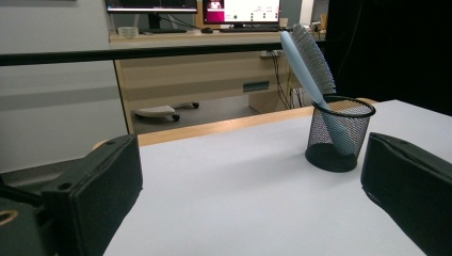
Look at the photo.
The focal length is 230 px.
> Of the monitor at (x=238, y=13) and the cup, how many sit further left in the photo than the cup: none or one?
One.
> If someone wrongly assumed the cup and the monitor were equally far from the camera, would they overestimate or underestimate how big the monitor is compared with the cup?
Underestimate.
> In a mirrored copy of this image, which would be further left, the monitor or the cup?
The cup.
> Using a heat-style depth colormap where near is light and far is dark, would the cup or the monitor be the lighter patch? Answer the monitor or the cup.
The cup.
